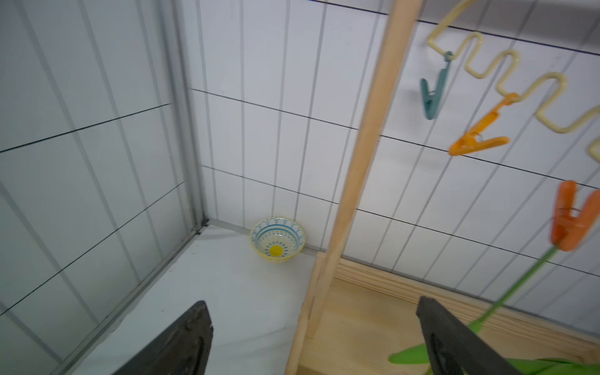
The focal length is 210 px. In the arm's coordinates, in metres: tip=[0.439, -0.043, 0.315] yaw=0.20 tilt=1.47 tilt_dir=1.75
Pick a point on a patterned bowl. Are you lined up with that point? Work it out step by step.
Patterned bowl: pixel (278, 238)
Going straight down, the gripper lands: below the picture
Gap right in the picture ≈ -0.022 m
Gap up in the picture ≈ 0.309 m
Picture right, in the arm's axes = (cos(yaw), sin(yaw)) = (cos(0.20), sin(0.20)) = (0.980, 0.199)
Picture up, in the arm's axes = (-sin(yaw), cos(yaw)) = (-0.199, 0.980)
Move = gap right × picture right + gap up × picture up = -0.022 × (0.980, 0.199) + 0.309 × (-0.199, 0.980) = (-0.083, 0.298) m
New position = tip + move = (0.439, -0.043) + (-0.083, 0.298) = (0.356, 0.255) m
Length of the move = √((-0.083)² + 0.298²) = 0.309 m
Lined up (within 0.02 m)? 0.309 ≥ 0.02, so no
